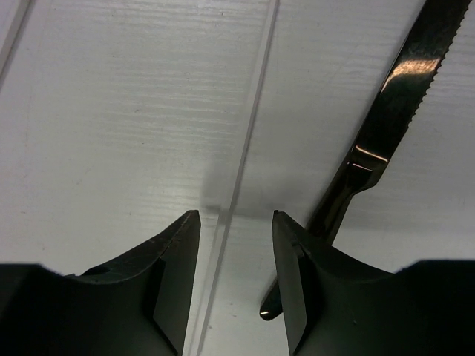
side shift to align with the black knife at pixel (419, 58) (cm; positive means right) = 7.6
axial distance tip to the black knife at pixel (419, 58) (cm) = 3.4
